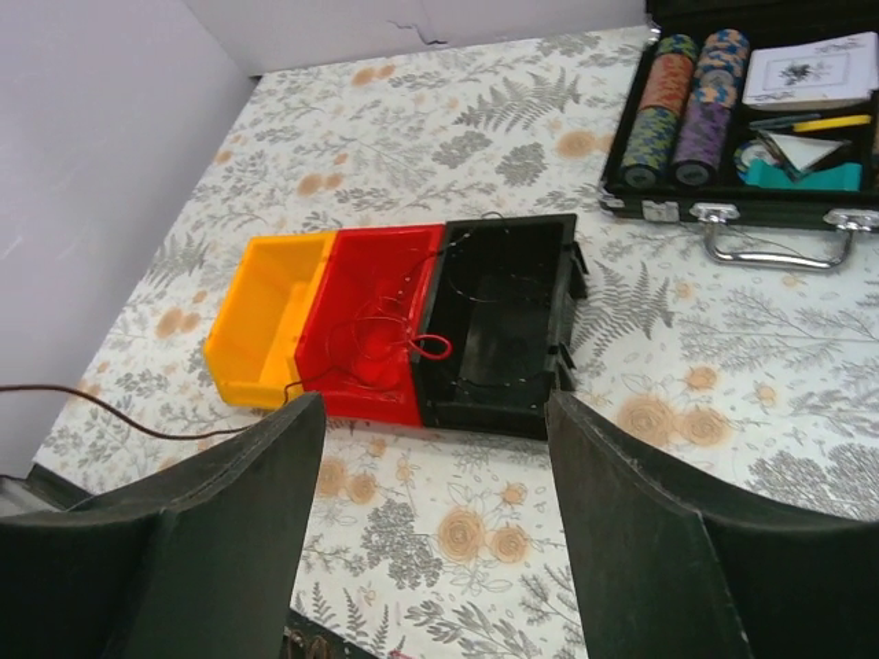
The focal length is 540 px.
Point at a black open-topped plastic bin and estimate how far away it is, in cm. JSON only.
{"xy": [508, 282], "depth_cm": 51.9}
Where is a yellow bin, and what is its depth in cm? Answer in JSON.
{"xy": [252, 342], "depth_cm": 59.2}
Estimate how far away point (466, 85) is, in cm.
69.5
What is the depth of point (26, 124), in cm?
69.3
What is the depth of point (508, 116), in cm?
63.6
